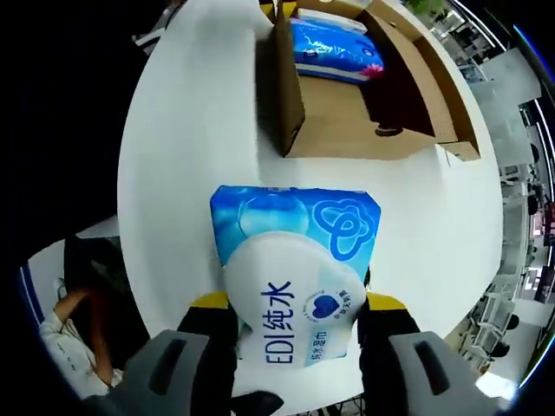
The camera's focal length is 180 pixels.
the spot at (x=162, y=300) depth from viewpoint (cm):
17
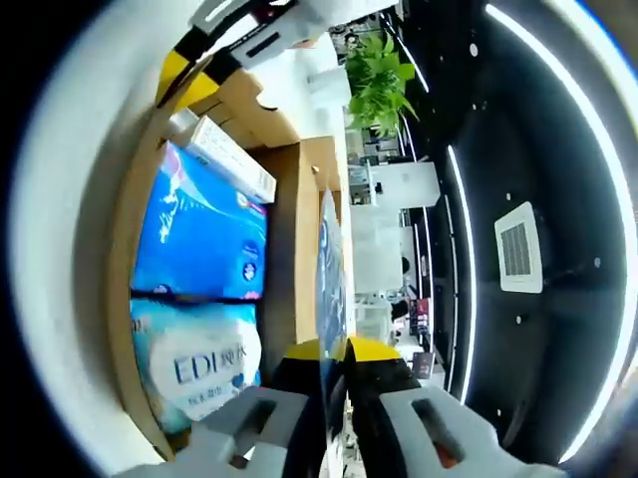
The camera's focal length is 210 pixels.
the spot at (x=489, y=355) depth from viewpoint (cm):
232
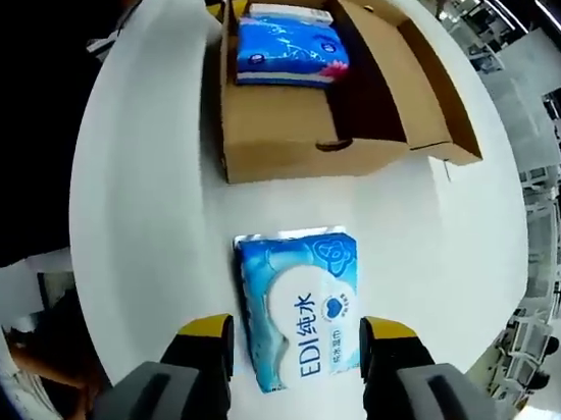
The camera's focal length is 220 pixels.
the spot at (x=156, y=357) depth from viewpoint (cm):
17
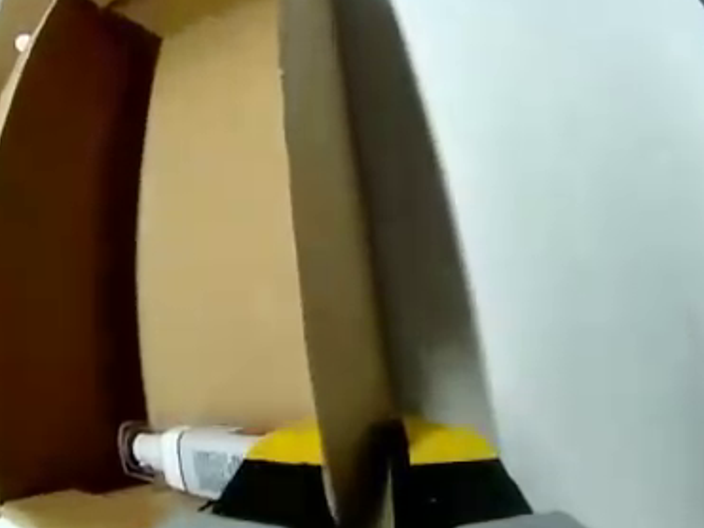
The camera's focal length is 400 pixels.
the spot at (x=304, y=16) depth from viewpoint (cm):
12
